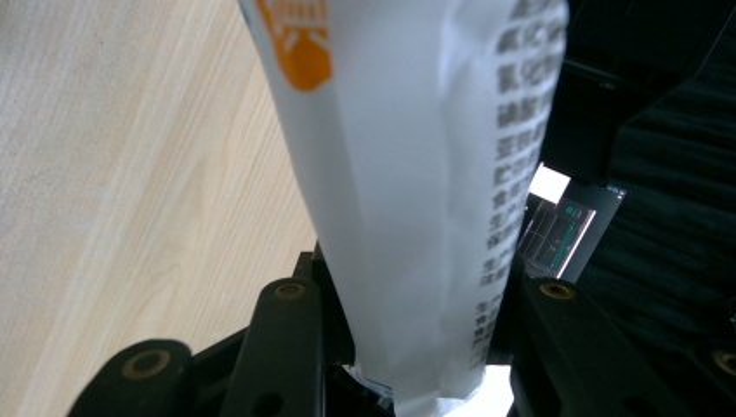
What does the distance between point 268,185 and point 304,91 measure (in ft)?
0.899

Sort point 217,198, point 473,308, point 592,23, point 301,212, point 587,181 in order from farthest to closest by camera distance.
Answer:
point 587,181, point 592,23, point 301,212, point 217,198, point 473,308

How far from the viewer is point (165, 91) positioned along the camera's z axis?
0.621 feet

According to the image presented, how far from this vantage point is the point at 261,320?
65 millimetres

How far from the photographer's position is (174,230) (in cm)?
23.7

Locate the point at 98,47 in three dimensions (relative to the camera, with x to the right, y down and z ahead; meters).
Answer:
(-0.110, -0.066, 0.153)

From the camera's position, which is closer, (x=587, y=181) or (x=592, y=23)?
(x=592, y=23)

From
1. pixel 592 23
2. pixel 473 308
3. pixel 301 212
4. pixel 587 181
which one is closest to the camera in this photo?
pixel 473 308

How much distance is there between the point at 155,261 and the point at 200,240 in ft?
0.115

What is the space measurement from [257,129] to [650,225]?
6.085 feet

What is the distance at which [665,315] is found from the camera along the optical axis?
165.6 centimetres

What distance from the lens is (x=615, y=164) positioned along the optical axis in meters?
1.584

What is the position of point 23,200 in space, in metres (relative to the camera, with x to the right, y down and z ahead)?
(-0.141, -0.003, 0.154)

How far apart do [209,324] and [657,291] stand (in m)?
1.949

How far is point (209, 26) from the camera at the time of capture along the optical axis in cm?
19.5

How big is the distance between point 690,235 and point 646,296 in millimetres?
312

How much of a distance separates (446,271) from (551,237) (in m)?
1.607

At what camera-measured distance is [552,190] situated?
1406 millimetres

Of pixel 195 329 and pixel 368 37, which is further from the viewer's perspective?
pixel 195 329

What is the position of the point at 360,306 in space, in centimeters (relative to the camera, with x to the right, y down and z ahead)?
(-0.1, 1.8, 6.9)

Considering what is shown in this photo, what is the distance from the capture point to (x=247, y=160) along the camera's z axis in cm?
27.2

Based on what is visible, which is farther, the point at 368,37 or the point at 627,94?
the point at 627,94

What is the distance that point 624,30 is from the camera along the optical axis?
102.0 cm
